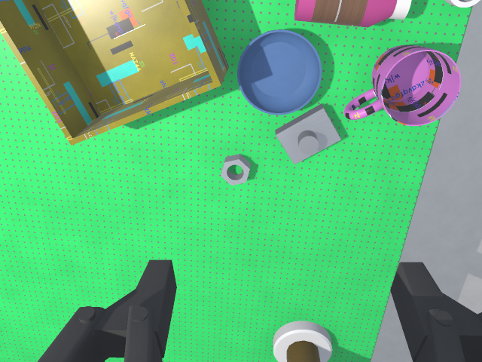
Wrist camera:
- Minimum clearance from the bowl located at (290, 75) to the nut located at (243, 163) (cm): 6.7 centimetres
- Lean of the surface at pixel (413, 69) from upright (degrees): 90°
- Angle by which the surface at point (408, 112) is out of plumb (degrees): 5°
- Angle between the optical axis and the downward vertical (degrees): 27°
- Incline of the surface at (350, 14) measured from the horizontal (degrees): 33°
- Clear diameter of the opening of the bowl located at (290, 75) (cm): 8.5 centimetres
